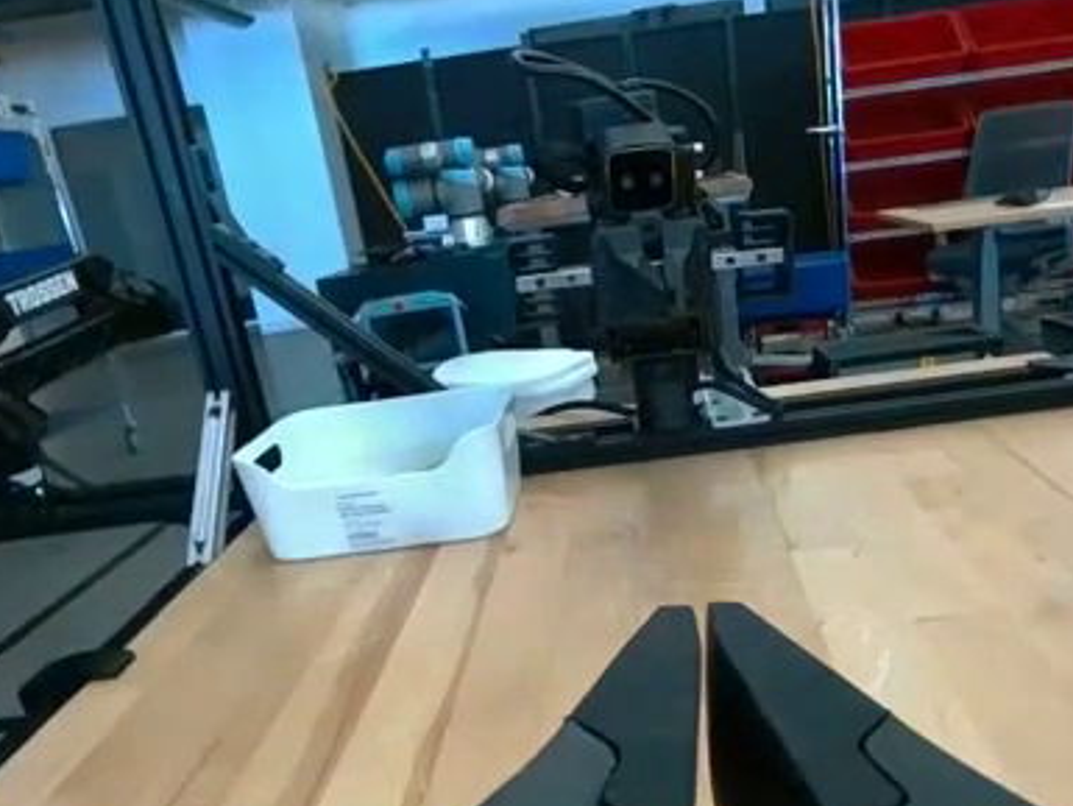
- Is the white bin at pixel x=346, y=495 too wide for the jaws at an opening of 40 cm? True or false?
= False.
- Should the white bin at pixel x=346, y=495 go left or right if it is to be horizontally centred in this photo?
= right
